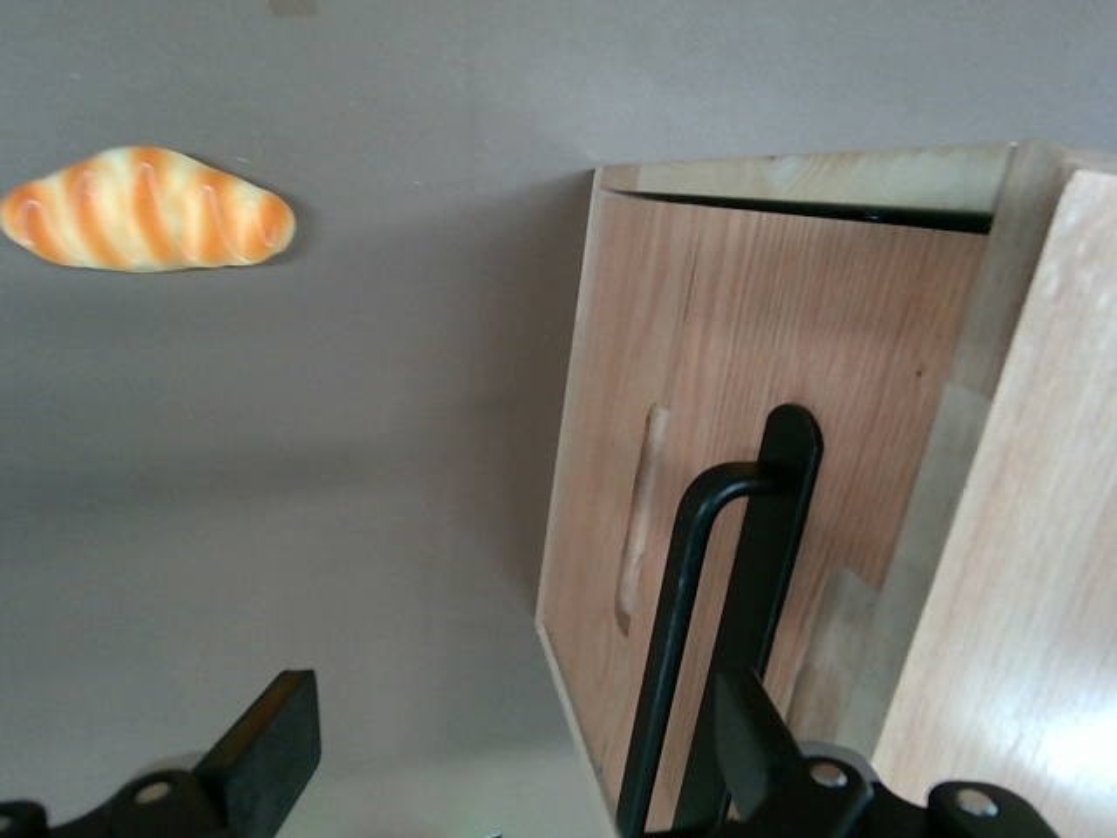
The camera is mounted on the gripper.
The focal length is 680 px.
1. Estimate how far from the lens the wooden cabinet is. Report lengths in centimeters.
15.6
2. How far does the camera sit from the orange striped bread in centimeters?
33.8
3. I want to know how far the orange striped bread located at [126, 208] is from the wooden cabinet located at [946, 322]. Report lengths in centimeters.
36.8
